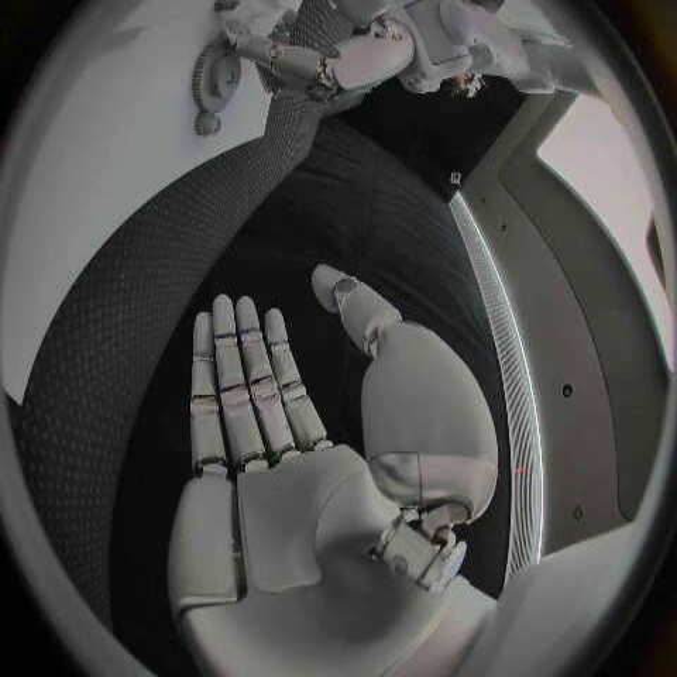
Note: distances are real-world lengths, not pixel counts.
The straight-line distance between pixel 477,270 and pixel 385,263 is 1375 millimeters.
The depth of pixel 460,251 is 1664 millimeters.
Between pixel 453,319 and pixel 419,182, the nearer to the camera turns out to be pixel 453,319.
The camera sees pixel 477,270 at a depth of 1613 millimeters.
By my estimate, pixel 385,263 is 989 millimeters from the camera.
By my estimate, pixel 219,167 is 178 millimeters from the camera.
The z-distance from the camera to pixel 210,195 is 189 millimeters.
